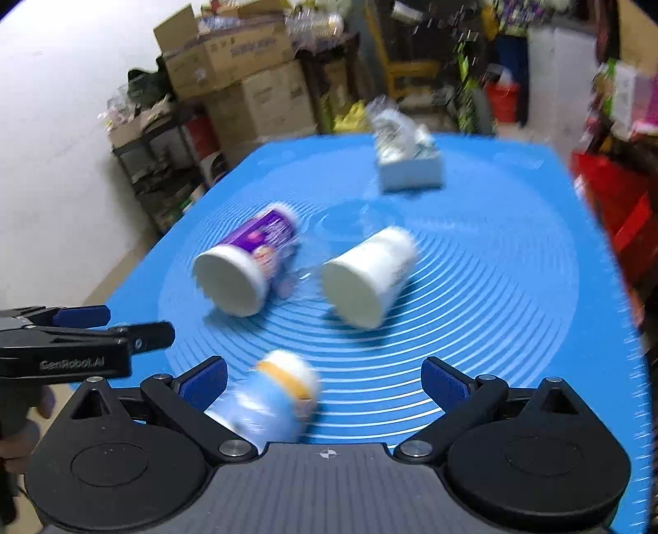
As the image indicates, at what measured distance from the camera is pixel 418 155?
38.8cm

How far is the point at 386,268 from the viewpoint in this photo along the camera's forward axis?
24.0 cm

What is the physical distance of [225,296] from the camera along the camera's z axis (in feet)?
0.982

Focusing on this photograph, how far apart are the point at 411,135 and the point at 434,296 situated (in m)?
0.243

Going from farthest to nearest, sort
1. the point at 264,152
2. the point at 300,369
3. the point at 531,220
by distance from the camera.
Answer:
the point at 264,152 > the point at 531,220 > the point at 300,369

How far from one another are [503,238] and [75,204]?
149.7cm

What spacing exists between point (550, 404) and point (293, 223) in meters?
0.312

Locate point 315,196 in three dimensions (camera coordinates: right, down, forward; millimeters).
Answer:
(-23, -141, 460)

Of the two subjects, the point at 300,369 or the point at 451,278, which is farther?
the point at 451,278

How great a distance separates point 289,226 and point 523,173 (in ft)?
1.276

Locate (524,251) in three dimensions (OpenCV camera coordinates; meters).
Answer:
(0.219, -0.041, 0.295)

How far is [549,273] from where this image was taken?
0.265 meters

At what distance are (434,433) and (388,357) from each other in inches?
7.43

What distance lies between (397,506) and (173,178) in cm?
137.0

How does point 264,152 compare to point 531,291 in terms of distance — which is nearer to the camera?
point 531,291

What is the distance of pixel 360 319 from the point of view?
26.8cm

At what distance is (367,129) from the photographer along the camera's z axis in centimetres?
156.6

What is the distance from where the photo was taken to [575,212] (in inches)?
12.62

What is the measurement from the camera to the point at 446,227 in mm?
347

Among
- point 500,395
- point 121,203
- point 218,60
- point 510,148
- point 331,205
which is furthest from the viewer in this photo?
point 121,203

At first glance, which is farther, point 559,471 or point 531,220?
point 531,220

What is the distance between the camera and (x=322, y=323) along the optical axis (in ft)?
0.945

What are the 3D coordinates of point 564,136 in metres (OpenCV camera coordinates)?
(1.121, -0.722, 1.014)
